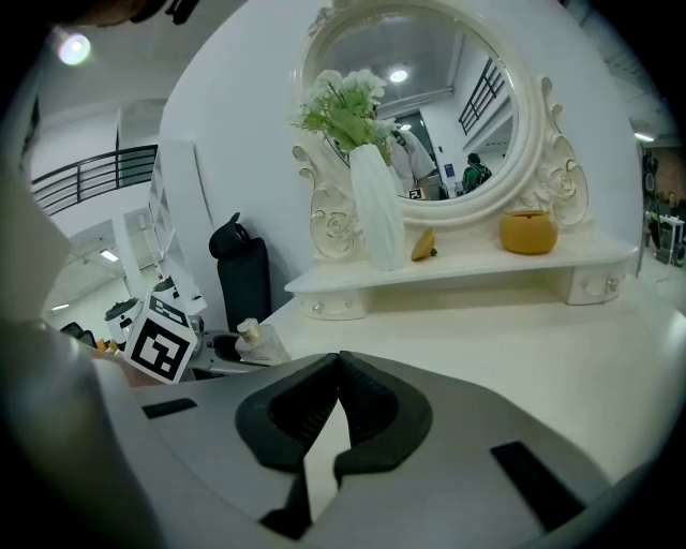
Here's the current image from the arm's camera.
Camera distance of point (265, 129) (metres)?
Approximately 0.460 metres.

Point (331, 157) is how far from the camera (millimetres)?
Point (331, 157) sits about 313 millimetres away.

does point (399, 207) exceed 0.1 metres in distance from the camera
Yes.

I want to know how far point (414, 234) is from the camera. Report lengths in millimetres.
306 millimetres from the camera.

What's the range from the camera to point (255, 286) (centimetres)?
Roughly 60.0 centimetres.

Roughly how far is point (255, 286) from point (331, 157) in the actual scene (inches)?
About 21.0 inches, straight-line.

